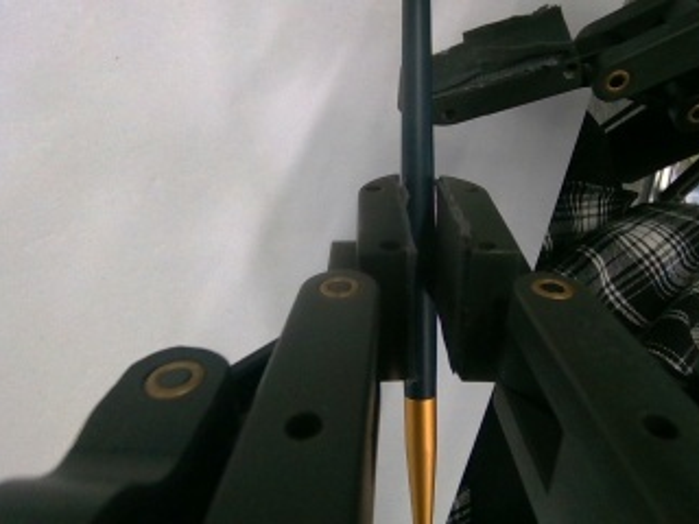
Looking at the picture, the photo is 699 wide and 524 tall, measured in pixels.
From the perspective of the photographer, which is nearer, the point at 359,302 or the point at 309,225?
the point at 359,302

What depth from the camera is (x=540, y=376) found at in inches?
2.61

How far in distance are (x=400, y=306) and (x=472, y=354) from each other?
0.056 ft

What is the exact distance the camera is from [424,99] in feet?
0.349

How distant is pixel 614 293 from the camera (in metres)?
0.264

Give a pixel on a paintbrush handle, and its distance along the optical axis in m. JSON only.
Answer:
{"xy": [418, 164], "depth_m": 0.106}

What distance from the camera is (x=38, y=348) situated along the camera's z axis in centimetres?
12.7

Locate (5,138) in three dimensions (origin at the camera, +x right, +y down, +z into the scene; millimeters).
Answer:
(-89, -32, 130)

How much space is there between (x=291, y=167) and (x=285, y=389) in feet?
0.370

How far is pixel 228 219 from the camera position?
0.491 ft

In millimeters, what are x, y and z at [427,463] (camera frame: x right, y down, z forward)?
(18, 46, 107)

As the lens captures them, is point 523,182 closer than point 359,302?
No

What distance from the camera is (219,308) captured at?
0.478ft

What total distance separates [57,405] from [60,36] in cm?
10.0

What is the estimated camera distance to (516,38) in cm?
11.6

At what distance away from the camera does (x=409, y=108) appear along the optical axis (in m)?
0.107

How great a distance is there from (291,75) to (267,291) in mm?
74

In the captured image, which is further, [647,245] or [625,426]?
[647,245]
